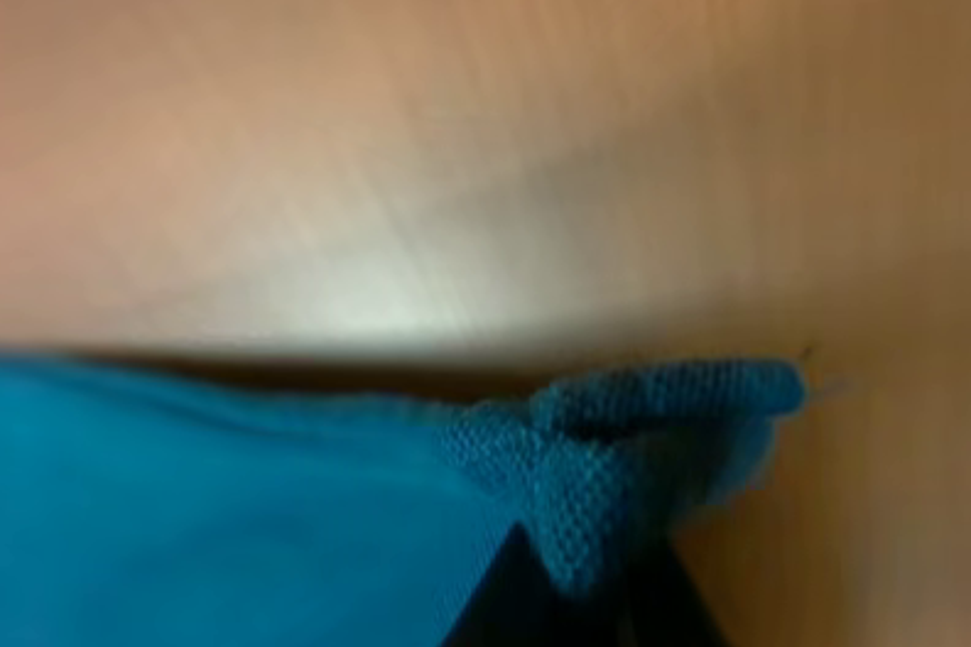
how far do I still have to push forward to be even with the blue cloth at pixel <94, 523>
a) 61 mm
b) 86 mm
b
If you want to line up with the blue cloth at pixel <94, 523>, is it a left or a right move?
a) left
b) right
a
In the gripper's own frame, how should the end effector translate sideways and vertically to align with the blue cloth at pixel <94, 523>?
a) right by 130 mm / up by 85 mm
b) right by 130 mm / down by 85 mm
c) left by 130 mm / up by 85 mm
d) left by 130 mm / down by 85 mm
d
